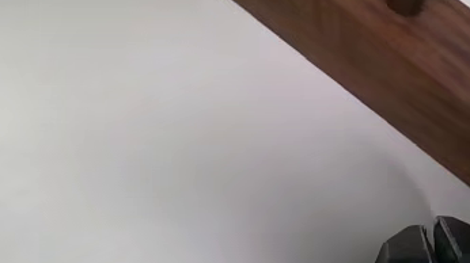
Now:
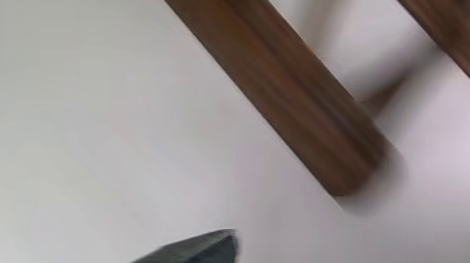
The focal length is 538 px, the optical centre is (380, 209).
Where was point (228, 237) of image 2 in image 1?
on the gripper
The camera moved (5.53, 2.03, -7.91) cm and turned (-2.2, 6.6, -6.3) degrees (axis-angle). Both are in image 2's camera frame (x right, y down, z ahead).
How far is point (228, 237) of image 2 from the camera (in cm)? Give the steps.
In image 1: it moves with the camera, so can't triangulate
Depth ~ 9.7 cm
